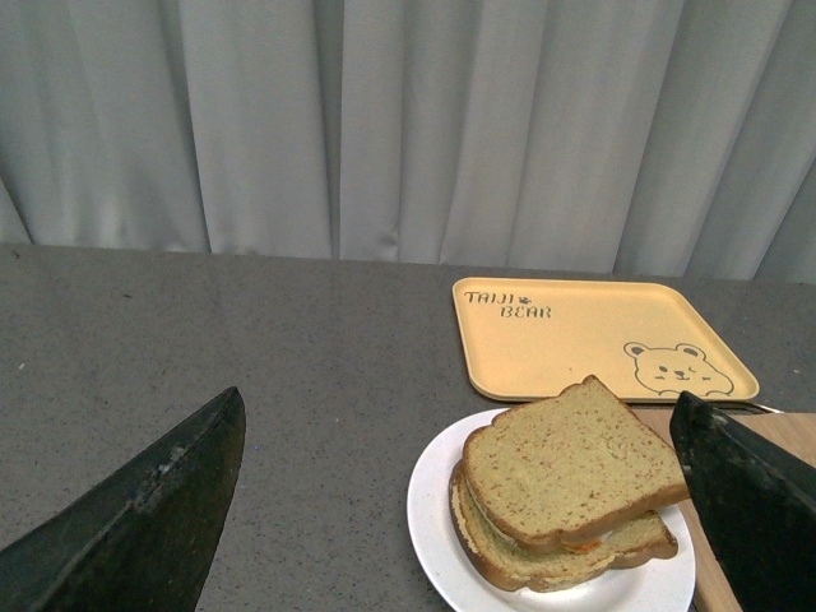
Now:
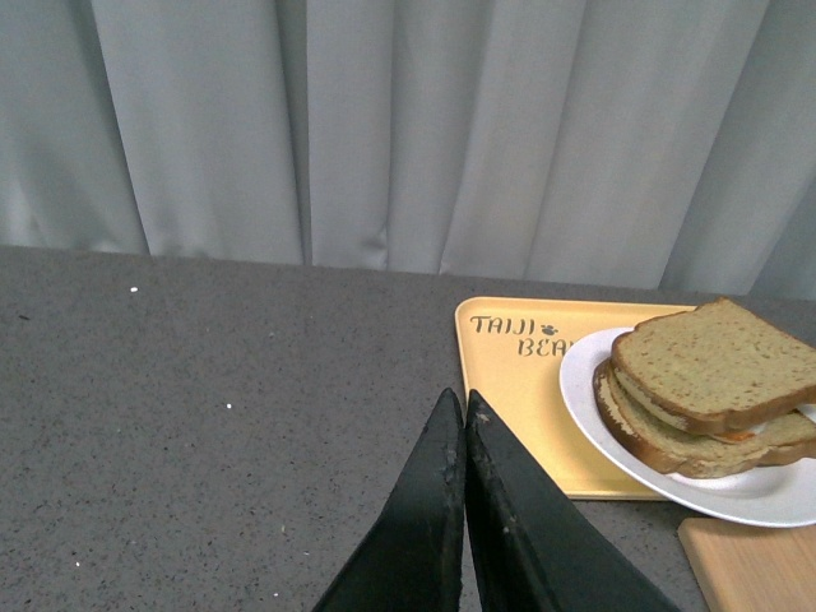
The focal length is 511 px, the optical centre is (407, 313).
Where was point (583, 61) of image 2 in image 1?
[540, 100]
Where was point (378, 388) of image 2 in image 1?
[397, 338]
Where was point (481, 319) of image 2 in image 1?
[472, 293]
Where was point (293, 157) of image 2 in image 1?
[327, 174]
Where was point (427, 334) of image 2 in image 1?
[432, 304]
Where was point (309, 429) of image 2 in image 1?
[349, 363]
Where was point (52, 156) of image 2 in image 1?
[145, 177]
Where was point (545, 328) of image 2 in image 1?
[521, 299]
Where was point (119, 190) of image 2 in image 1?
[191, 202]
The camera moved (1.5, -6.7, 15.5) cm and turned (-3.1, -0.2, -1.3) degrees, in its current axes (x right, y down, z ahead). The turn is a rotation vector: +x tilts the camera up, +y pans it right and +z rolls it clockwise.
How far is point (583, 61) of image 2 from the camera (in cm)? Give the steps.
Match in image 1: (540, 100)
Lens distortion: small
With the camera's turn undone = (540, 100) rotated by (3.1, 0.2, 1.3) degrees = (550, 70)
Parallax in x = 550 − 583 = -33 px
Pixels from centre = 550 − 407 = 143 px
Depth = (focal length × move right − pixels from centre × move ahead) ÷ parallax = (511 × 1.5 − 143 × 15.5) ÷ (-33) = (766.5 − 2216.5) ÷ (-33) = -1450 ÷ (-33) = 43.9 cm
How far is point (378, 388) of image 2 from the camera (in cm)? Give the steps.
Match in image 1: (397, 338)
Lens distortion: small
With the camera's turn undone = (397, 338) rotated by (3.1, 0.2, 1.3) degrees = (399, 310)
Parallax in y = 310 − 388 = -78 px
Pixels from centre = 310 − 313 = -3 px
Depth = (focal length × move down − pixels from centre × move ahead) ÷ parallax = (511 × (-6.7) − (-3) × 15.5) ÷ (-78) = (-3423.7 − (-46.5)) ÷ (-78) = -3377.2 ÷ (-78) = 43.3 cm
